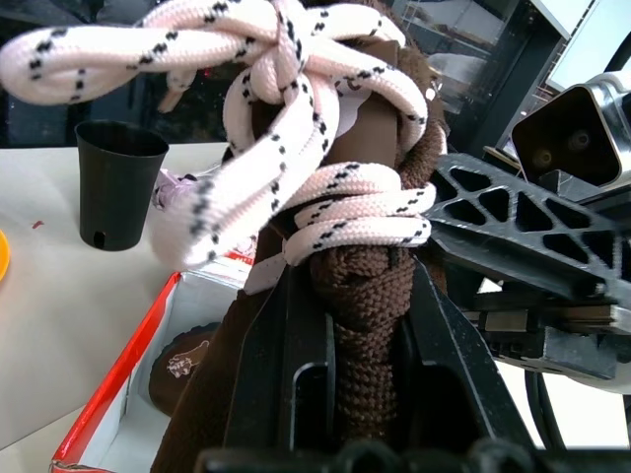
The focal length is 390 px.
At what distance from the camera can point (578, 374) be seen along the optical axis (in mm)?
108

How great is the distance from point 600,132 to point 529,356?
90mm

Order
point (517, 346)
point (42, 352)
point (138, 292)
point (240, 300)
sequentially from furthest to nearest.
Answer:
1. point (138, 292)
2. point (42, 352)
3. point (517, 346)
4. point (240, 300)

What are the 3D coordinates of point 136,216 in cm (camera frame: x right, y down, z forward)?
(-17.9, -2.2, 38.7)

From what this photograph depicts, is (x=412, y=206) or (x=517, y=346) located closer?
(x=412, y=206)

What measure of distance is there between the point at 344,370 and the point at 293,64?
0.163 ft

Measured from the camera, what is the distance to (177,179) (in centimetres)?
47.6

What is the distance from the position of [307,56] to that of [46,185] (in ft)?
1.62

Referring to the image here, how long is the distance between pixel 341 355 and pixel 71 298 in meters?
0.34

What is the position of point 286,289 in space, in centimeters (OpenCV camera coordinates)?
(-0.5, 0.9, 7.0)

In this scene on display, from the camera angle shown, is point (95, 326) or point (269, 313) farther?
point (95, 326)

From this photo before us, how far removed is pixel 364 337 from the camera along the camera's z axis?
0.06 metres

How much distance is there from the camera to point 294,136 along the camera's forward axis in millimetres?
61

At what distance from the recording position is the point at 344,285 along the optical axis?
64 mm

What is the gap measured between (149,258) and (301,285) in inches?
14.98

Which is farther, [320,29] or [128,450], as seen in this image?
[128,450]

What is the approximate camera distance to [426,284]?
2.74 inches

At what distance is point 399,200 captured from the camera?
0.07m

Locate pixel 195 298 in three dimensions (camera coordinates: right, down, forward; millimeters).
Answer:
(-88, 44, 284)

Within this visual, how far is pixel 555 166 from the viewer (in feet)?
0.51

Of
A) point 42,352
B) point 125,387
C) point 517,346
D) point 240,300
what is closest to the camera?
point 240,300

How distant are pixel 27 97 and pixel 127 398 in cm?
23.0

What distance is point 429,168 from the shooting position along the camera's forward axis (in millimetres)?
80
